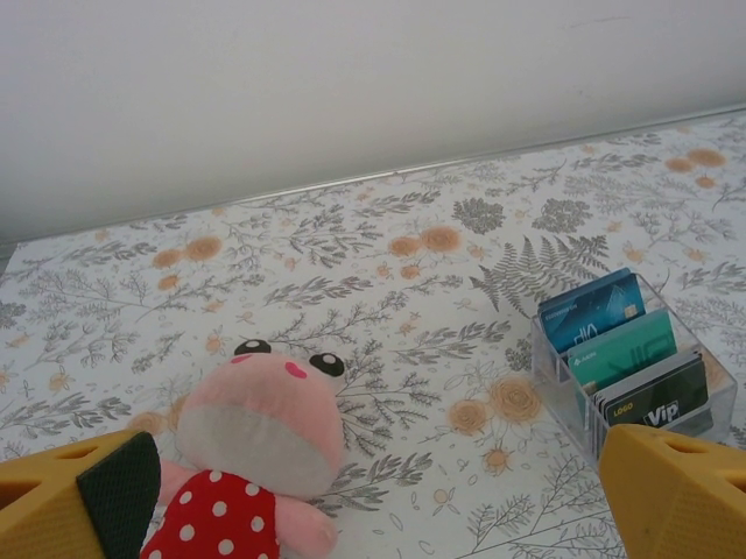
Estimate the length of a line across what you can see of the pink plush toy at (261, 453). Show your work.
Real span ≈ 10.5 cm
Edges: (178, 447), (341, 460)
Span in pixels = sqrt((341 - 178)^2 + (460 - 447)^2) = 164 px
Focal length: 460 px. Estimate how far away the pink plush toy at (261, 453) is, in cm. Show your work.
Depth = focal length * real span / span in pixels = 460 * 10.5 / 164 = 29.5 cm
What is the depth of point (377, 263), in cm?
47.7
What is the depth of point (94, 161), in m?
0.556
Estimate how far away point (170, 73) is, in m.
0.500
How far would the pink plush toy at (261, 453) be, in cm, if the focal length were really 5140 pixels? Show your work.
Depth = focal length * real span / span in pixels = 5140 * 10.5 / 164 = 329.1 cm
